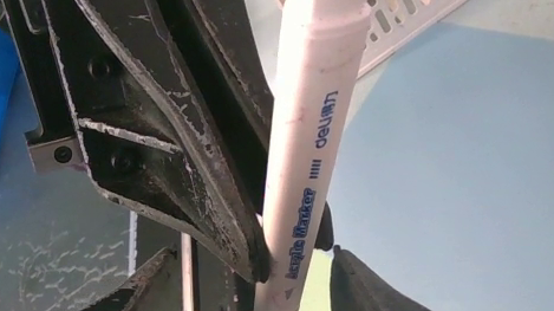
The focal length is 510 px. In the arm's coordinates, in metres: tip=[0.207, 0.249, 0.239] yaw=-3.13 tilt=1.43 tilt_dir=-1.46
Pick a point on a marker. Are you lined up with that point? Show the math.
Marker: at (327, 12)
Spot straight below the gripper: (255, 256)
Error right in the image ≈ 0.055 m
Error up in the image ≈ 0.003 m
Image right, in the arm's axes = (cos(yaw), sin(yaw)) = (cos(-3.13), sin(-3.13)) = (-1.000, -0.012)
Image up, in the arm's axes = (-sin(yaw), cos(yaw)) = (0.012, -1.000)
Move = error right × image right + error up × image up = 0.055 × (-1.000, -0.012) + 0.003 × (0.012, -1.000) = (-0.055, -0.004) m
New position = tip + move = (0.207, 0.249) + (-0.055, -0.004) = (0.152, 0.245) m
Distance to move = √((-0.055)² + (-0.004)²) = 0.055 m
Lined up (within 0.02 m)? 0.055 ≥ 0.02, so no
